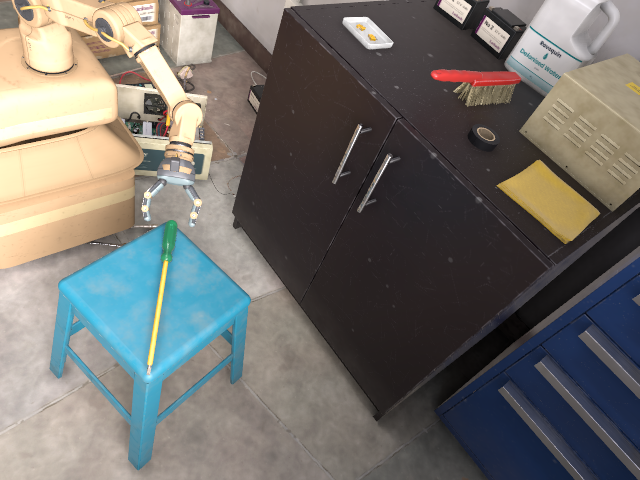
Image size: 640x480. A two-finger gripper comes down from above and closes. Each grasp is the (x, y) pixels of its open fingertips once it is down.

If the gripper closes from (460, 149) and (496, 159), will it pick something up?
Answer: No

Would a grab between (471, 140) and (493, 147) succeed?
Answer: No

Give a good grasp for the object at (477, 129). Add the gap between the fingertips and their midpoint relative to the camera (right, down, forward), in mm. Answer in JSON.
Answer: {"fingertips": [[464, 129], [499, 151]], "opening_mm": 83, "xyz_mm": [333, -205, 1003]}

